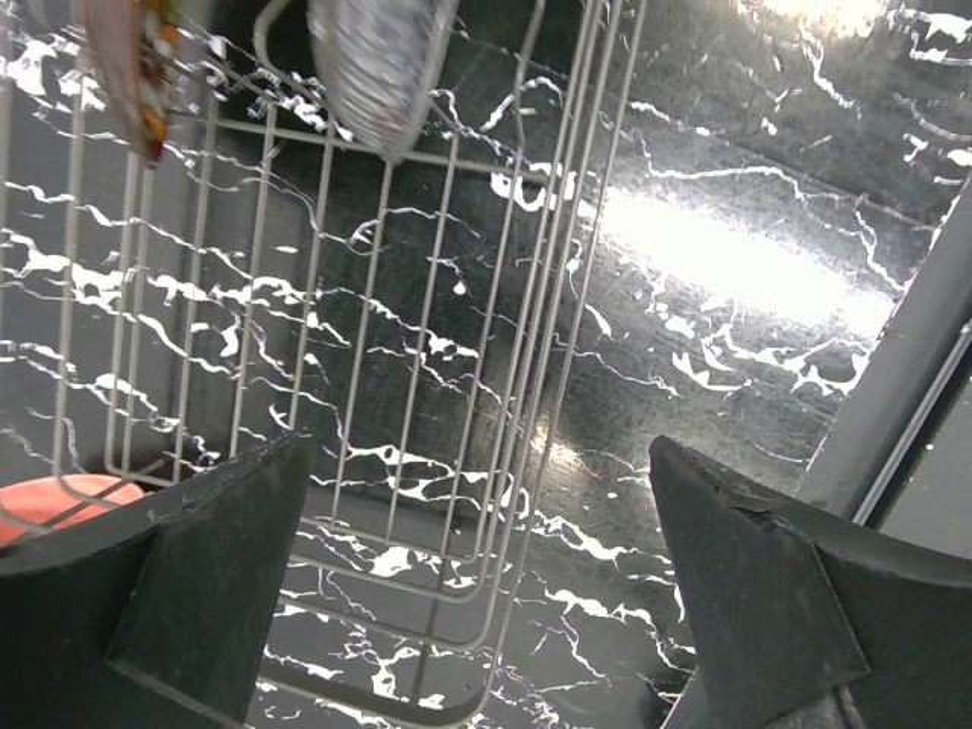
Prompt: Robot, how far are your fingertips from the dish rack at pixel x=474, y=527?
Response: 18.6 cm.

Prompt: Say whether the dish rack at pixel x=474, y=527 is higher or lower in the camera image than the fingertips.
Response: Lower.

